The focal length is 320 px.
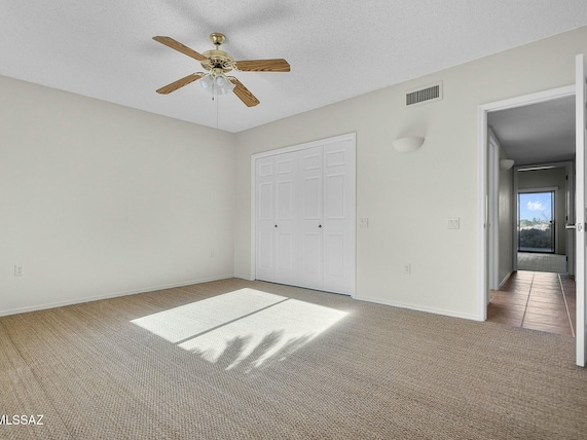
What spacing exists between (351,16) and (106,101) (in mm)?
3431

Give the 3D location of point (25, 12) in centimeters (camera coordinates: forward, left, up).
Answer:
(242, 210, 162)

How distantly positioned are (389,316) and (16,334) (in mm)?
3656

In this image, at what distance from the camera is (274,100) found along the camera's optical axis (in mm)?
4279

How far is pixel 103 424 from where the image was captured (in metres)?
1.61

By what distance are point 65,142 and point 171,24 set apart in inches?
91.8

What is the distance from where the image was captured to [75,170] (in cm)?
395

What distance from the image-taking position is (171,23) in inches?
101

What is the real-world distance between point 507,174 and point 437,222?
13.6 ft

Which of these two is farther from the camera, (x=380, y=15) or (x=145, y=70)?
(x=145, y=70)

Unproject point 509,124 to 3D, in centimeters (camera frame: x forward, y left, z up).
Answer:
(483, -320, 141)

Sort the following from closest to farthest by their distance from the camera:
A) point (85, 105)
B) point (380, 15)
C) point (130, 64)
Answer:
point (380, 15) < point (130, 64) < point (85, 105)

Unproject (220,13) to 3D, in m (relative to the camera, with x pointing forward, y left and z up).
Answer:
(2.47, 0.57, 1.62)

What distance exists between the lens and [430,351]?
2.58 meters

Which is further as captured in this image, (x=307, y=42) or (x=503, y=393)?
(x=307, y=42)

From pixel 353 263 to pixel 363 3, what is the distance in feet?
9.65

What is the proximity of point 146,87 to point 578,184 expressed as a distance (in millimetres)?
4300

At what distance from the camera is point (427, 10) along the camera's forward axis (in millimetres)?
2514

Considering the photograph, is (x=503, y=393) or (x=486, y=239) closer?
(x=503, y=393)

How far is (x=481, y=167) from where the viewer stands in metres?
3.32

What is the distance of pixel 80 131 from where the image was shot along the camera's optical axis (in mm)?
3996

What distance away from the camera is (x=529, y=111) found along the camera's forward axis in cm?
426

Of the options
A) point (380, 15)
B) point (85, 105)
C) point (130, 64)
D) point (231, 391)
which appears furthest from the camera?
point (85, 105)
